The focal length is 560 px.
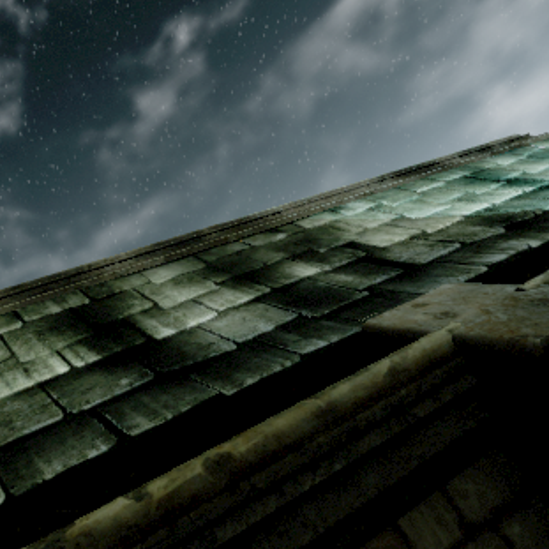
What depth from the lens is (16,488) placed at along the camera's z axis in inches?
74.4

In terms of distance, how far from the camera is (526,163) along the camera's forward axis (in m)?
6.04

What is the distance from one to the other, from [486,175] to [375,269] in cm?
261

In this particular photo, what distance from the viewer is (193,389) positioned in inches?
97.1

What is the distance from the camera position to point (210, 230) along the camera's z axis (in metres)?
4.66

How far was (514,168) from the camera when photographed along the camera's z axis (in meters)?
5.87

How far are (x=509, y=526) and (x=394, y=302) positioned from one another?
106 cm

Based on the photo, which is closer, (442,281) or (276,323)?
(276,323)

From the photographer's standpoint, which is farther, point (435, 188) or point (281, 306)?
point (435, 188)

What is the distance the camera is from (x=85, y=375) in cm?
269

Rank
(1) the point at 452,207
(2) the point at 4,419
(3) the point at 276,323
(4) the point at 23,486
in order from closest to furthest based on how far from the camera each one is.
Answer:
(4) the point at 23,486 < (2) the point at 4,419 < (3) the point at 276,323 < (1) the point at 452,207

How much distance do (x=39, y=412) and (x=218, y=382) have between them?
78cm

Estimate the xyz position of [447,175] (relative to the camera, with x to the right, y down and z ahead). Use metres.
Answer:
(1.60, -0.98, 5.72)

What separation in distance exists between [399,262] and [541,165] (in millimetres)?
2935

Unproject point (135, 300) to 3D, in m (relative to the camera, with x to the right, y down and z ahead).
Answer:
(-0.87, 0.16, 3.45)

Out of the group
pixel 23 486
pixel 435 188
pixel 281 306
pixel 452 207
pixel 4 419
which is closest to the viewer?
pixel 23 486

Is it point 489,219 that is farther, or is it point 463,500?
point 489,219

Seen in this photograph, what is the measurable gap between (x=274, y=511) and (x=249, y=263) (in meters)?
2.17

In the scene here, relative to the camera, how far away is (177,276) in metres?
3.77

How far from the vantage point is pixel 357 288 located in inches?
133

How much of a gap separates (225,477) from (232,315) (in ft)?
4.80

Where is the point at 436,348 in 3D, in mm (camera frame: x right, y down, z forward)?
(604, 268, 2434)

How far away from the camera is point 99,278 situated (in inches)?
146
